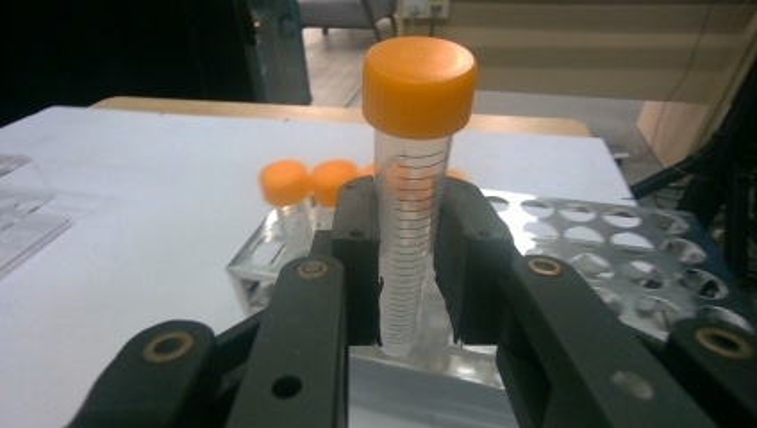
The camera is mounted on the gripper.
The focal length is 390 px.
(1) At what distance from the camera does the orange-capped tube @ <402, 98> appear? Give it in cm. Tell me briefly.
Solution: The depth of the orange-capped tube @ <402, 98> is 6.5 cm.
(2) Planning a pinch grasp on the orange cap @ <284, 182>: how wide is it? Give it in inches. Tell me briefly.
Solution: Side to side, the width of the orange cap @ <284, 182> is about 0.8 in.
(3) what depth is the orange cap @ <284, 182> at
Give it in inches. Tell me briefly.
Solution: The range from the camera to the orange cap @ <284, 182> is 6.3 in.
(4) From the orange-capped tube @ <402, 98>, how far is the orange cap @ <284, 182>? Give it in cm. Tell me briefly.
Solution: Measured in 3D, the distance from the orange-capped tube @ <402, 98> to the orange cap @ <284, 182> is 10.4 cm.
